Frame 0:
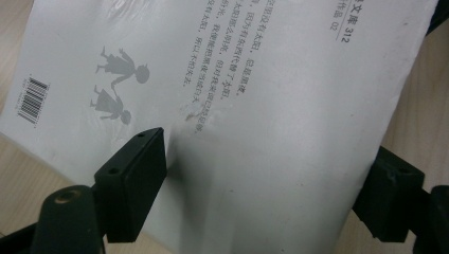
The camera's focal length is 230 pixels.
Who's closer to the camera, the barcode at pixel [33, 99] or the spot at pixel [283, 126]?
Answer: the spot at pixel [283, 126]
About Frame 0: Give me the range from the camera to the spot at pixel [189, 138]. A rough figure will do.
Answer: 11 cm
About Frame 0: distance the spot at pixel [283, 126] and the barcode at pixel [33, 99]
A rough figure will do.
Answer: 17 cm
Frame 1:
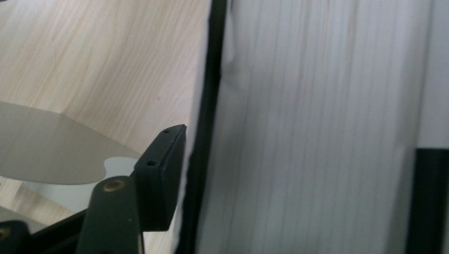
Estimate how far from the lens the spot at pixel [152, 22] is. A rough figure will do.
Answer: 26 cm
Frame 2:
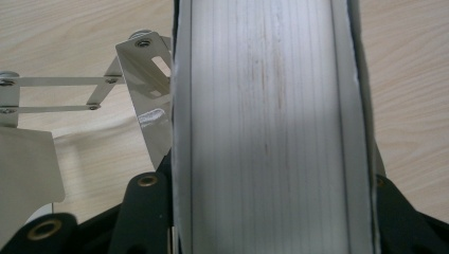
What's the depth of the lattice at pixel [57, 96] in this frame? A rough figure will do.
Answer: 27 cm
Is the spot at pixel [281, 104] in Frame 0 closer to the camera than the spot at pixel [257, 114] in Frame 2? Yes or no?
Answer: no
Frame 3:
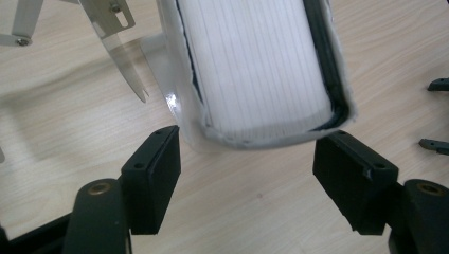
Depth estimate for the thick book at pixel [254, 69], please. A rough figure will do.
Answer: 6 cm
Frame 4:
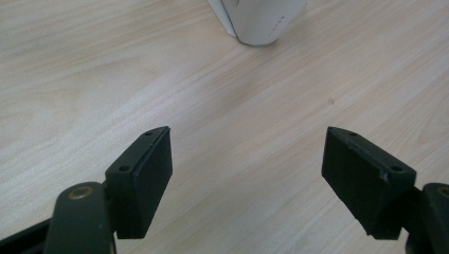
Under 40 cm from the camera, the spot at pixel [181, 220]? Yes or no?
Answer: yes
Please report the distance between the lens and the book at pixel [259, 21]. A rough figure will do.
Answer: 16 cm
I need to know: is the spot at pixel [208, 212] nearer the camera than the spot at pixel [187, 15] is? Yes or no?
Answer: yes
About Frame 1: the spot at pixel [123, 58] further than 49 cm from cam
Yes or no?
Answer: no
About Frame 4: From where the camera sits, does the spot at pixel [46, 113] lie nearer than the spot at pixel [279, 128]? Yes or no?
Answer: yes
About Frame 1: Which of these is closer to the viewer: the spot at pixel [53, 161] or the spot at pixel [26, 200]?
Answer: the spot at pixel [53, 161]
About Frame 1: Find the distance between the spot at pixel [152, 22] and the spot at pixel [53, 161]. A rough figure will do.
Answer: 20 cm
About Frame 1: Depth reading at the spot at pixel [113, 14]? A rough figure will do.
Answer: 26 cm
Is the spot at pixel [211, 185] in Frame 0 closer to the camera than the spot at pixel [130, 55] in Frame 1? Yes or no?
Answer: yes
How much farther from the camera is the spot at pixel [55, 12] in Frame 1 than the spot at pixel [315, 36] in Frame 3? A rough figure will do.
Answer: 20 cm
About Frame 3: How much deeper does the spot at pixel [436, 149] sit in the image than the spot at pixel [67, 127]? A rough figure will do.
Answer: 5 cm
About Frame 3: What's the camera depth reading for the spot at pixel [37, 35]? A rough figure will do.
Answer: 25 cm
